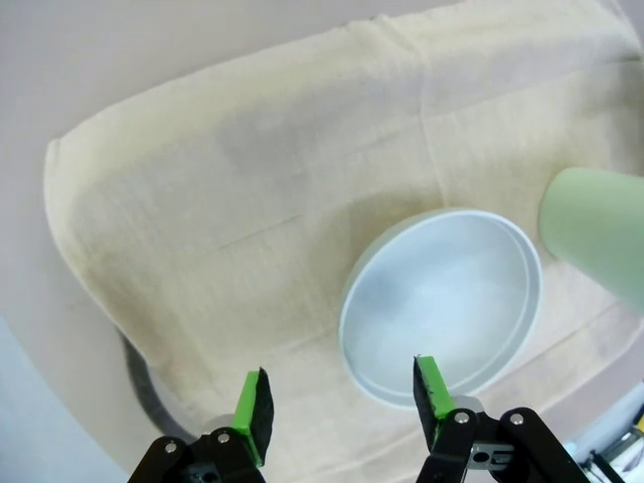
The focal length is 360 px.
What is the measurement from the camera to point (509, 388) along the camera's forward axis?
0.915 ft

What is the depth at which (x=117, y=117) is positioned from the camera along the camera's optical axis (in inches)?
6.12

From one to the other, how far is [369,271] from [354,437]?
0.481ft

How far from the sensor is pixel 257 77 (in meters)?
0.166

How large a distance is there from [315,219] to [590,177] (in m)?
0.186

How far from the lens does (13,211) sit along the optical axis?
0.504ft

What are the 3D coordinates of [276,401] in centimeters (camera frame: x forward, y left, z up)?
(22.8, 2.6, -10.2)

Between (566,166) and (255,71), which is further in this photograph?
(566,166)

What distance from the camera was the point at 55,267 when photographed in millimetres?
170

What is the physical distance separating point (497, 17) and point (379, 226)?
161 millimetres

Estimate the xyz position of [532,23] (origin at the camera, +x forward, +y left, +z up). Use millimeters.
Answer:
(186, -150, 156)

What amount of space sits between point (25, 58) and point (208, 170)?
12.7cm

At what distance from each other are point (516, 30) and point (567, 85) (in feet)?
0.192

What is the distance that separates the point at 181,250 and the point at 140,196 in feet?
0.116

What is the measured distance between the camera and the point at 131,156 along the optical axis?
0.162 m

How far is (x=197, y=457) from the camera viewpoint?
0.299ft

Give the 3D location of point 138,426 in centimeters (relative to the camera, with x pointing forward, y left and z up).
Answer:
(21.5, 12.5, -12.4)

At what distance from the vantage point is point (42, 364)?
18.4 centimetres

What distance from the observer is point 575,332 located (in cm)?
28.3

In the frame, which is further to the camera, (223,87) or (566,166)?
(566,166)
